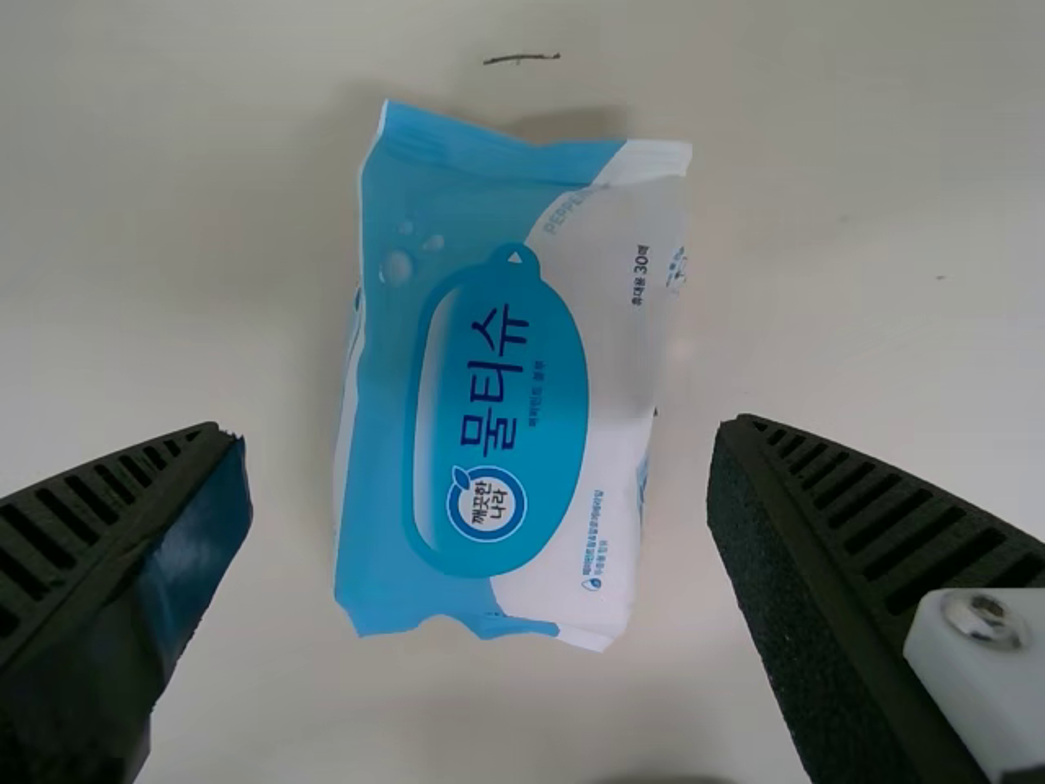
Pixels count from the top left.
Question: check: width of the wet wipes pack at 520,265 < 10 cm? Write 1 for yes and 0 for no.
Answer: 1

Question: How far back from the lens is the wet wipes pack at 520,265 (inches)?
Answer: Looks like 5.5 in.

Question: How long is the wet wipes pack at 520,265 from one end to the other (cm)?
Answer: Roughly 12.0 cm at its longest.

